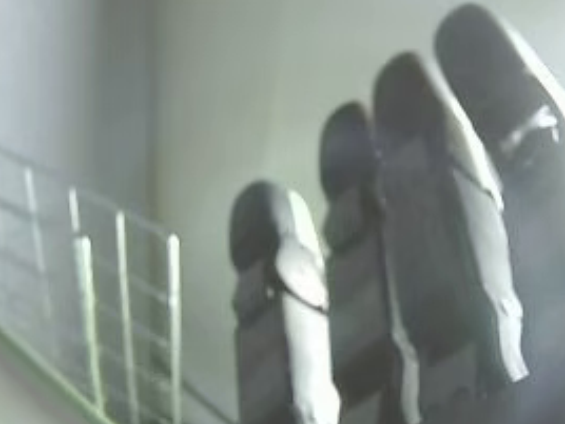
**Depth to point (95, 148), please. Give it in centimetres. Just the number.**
44.7

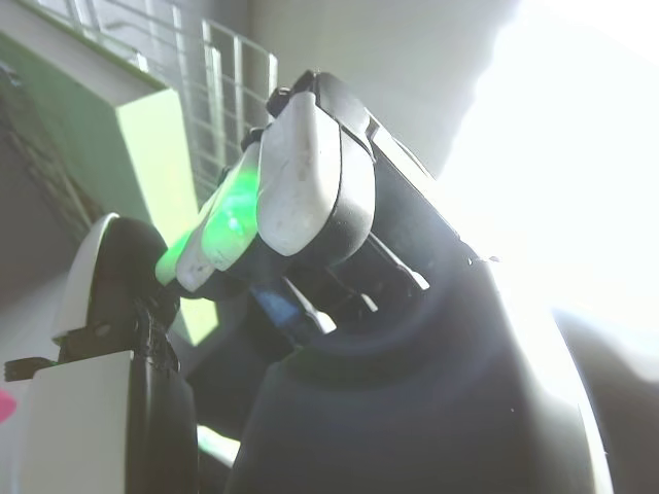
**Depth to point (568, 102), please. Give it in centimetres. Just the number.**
35.3

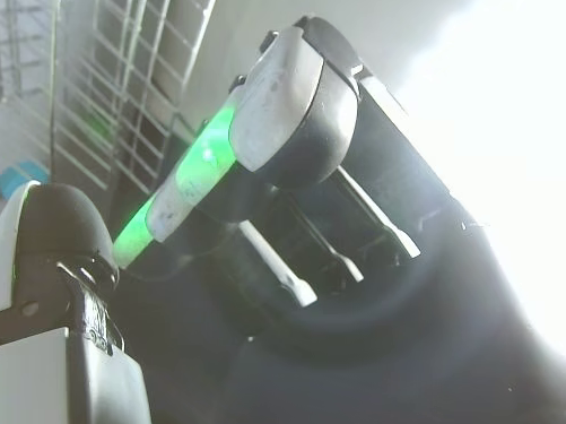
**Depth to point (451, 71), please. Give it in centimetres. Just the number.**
37.9

